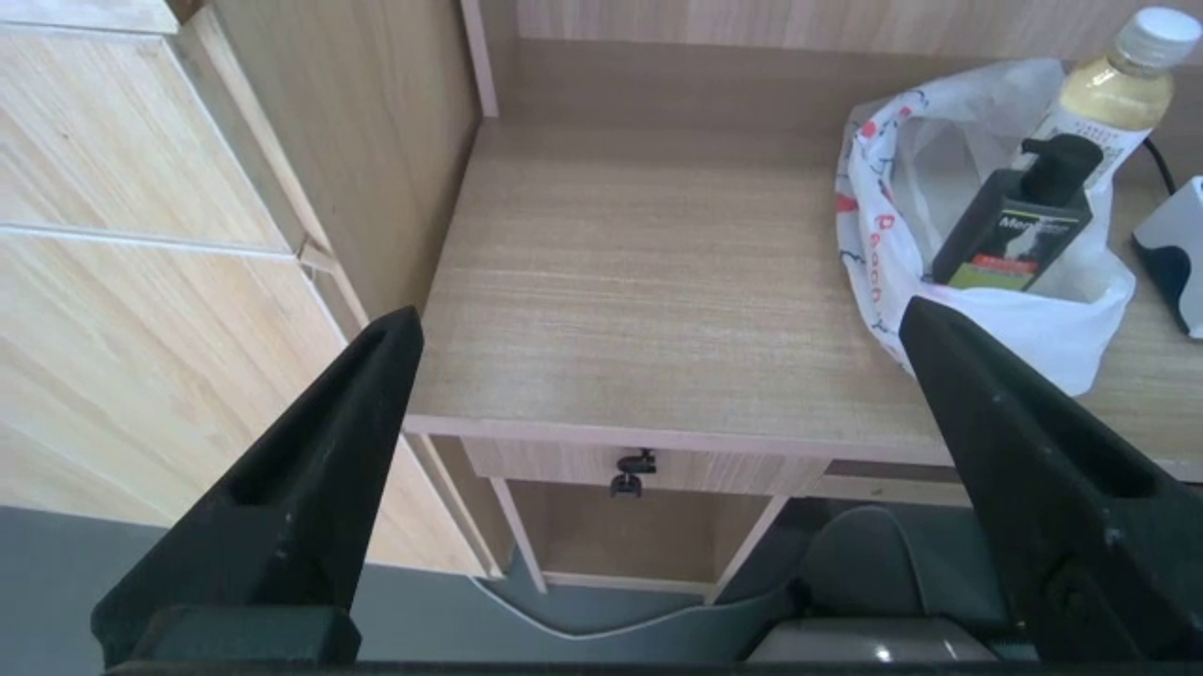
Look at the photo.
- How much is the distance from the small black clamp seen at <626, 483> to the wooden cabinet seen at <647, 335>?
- around 0.114m
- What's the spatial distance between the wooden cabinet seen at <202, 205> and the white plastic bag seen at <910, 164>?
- around 0.546m
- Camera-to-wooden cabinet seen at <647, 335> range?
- around 0.456m
